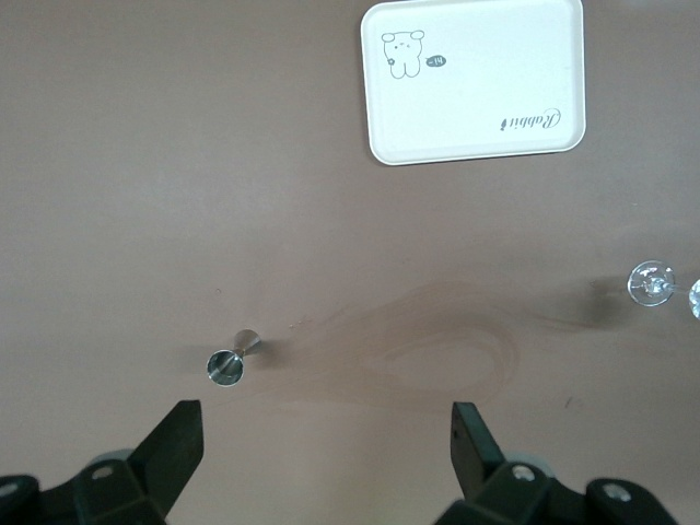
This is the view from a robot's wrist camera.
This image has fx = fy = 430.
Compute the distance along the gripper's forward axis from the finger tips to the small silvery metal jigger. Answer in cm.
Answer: approximately 37.9 cm
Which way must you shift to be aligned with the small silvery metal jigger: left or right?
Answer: left
